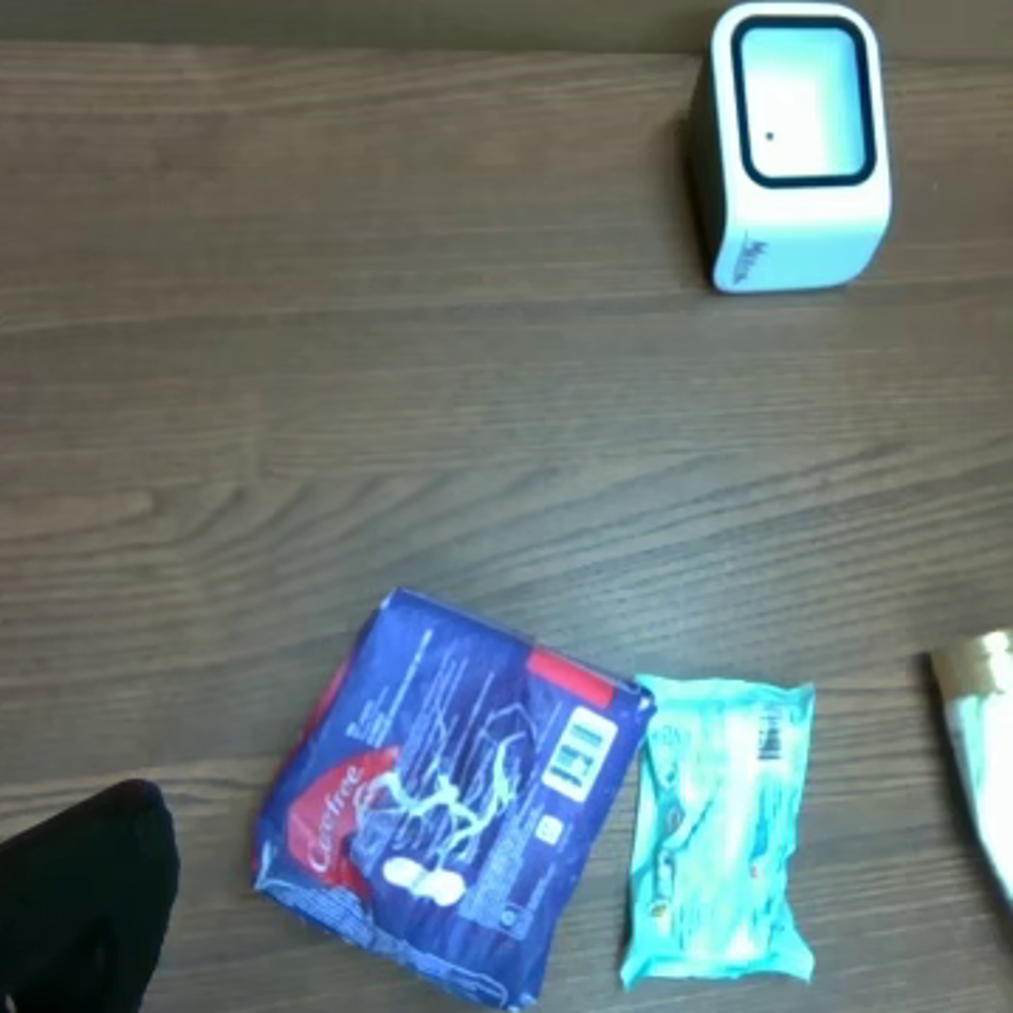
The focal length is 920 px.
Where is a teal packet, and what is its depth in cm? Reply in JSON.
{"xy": [726, 751], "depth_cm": 40.0}
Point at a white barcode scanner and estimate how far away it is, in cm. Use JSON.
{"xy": [788, 102], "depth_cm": 44.9}
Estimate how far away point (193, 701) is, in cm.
39.2
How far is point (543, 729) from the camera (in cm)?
35.7
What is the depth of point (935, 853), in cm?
43.0
